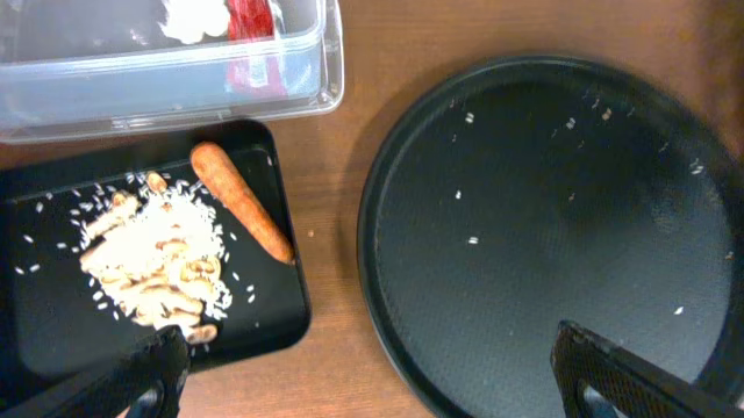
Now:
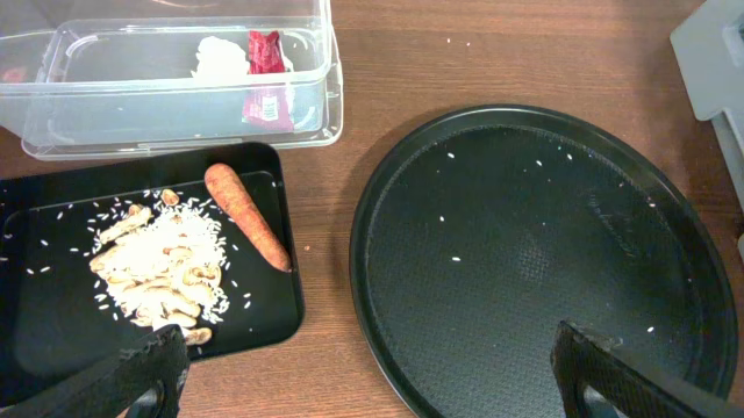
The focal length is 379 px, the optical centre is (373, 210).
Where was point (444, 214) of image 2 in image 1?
[461, 189]
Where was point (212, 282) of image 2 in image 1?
[211, 276]
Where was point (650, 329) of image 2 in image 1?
[678, 310]
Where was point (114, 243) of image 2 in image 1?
[103, 238]
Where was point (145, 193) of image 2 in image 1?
[130, 178]
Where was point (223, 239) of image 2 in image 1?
[220, 228]
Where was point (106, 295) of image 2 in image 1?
[102, 293]
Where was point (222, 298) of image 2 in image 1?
[224, 293]
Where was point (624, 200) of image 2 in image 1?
[666, 166]
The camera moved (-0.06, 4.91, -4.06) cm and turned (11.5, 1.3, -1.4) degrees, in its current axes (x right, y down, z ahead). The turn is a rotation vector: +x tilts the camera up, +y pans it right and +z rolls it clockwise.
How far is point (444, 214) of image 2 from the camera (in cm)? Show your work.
In image 1: (461, 189)
Lens distortion: small
With the camera's turn undone = (461, 189) rotated by (-11.5, -1.3, 1.4) degrees = (452, 267)
Shift in y = 267 - 214 = 53 px
Pixels from centre = 267 - 210 = 57 px
Depth = (focal length * move down - pixels from centre * move ahead) / shift = (379 * 4.91 - 57 * (-4.06)) / 53 = (1860.89 - (-231.42)) / 53 = 2092.31 / 53 = 39.5 cm
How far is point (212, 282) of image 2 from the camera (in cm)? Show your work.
In image 1: (211, 276)
Lens distortion: small
With the camera's turn undone = (211, 276) rotated by (-11.5, -1.3, 1.4) degrees = (188, 355)
Shift in y = 355 - 282 = 73 px
Pixels from centre = 355 - 210 = 145 px
Depth = (focal length * move down - pixels from centre * move ahead) / shift = (379 * 4.91 - 145 * (-4.06)) / 73 = (1860.89 - (-588.7)) / 73 = 2449.59 / 73 = 33.6 cm
